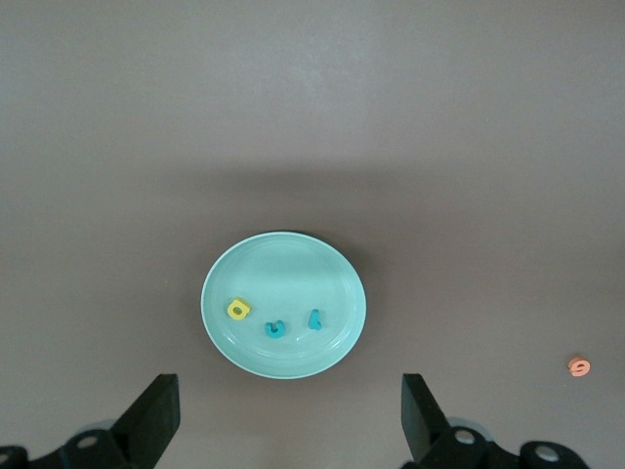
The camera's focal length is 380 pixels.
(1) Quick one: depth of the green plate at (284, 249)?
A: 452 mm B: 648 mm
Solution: A: 452 mm
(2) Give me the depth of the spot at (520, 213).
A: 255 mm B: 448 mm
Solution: B: 448 mm
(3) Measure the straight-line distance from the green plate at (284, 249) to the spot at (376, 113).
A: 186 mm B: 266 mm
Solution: A: 186 mm
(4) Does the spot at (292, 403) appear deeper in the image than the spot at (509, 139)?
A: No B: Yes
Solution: B: Yes
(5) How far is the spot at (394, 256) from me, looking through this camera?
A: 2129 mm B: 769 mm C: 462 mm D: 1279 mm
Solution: C: 462 mm
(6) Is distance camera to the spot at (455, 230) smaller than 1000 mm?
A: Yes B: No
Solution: A: Yes
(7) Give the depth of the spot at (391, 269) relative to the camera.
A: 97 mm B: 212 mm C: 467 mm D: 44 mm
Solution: C: 467 mm
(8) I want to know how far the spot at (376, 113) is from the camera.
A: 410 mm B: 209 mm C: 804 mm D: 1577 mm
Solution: A: 410 mm
